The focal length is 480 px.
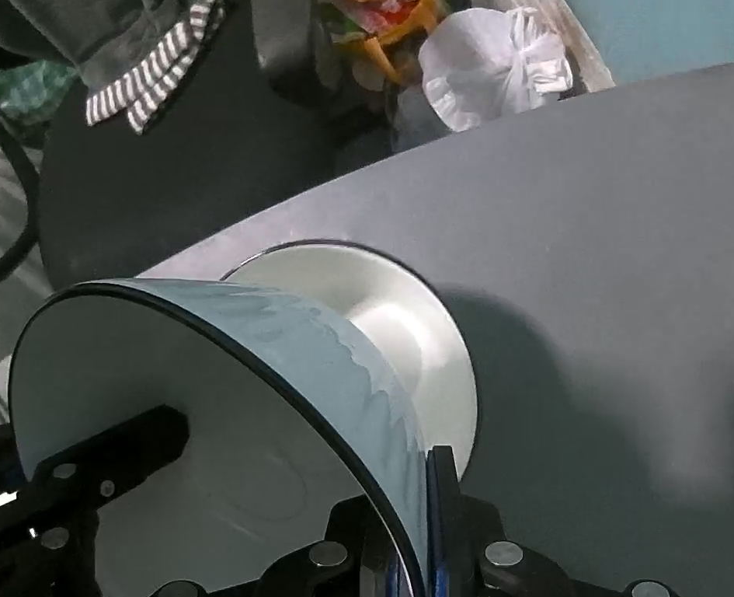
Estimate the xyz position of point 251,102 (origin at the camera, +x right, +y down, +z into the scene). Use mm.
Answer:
(-135, -225, 507)

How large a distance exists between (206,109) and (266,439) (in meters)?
0.501

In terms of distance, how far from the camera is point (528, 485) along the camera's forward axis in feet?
0.625

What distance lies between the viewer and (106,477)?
106 millimetres

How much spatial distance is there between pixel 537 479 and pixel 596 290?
87mm

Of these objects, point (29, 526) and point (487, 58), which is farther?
point (487, 58)

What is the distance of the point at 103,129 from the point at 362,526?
0.683 metres

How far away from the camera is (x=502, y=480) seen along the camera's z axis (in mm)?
194

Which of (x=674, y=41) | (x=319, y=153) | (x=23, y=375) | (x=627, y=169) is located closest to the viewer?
(x=23, y=375)

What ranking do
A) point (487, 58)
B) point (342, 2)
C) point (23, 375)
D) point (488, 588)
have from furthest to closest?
1. point (342, 2)
2. point (487, 58)
3. point (23, 375)
4. point (488, 588)

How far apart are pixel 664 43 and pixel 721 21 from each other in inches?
4.03

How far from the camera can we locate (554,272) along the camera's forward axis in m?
0.197

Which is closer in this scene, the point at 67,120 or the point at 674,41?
the point at 674,41

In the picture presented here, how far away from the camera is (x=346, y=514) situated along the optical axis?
8.6 cm

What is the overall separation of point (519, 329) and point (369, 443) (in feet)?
0.439

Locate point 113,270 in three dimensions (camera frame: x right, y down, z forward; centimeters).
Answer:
(-32.1, -4.1, 54.5)

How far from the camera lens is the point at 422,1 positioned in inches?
25.22

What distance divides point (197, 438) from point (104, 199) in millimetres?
542

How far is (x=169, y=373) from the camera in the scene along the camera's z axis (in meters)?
0.131

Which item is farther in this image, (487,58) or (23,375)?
(487,58)

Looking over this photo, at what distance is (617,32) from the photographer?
40.7 centimetres

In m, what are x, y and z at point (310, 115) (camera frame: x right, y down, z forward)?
(-0.063, -0.197, 0.487)

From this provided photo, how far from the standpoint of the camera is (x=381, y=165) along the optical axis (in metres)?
0.224
